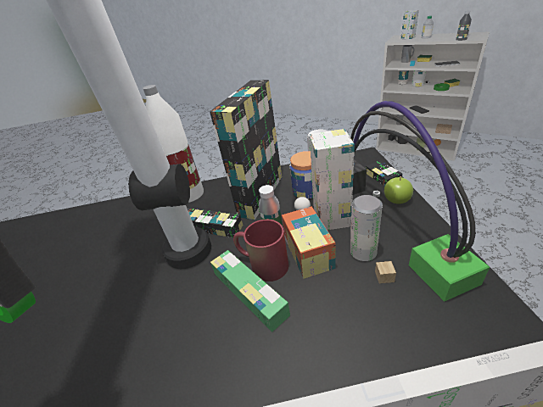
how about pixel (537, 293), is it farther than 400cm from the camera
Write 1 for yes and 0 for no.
0
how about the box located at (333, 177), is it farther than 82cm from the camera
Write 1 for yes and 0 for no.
0
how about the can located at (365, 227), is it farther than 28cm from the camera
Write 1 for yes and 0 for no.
1
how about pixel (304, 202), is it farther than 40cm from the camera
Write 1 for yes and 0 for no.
1
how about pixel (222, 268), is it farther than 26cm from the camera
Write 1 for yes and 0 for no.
1
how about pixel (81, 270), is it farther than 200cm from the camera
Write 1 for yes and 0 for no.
0
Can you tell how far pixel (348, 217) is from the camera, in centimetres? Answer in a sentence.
The estimated depth of pixel (348, 217) from the camera is 67.6cm.
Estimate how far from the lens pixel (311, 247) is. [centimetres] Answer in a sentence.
In camera coordinates, pixel (311, 247) has a depth of 55.9cm.
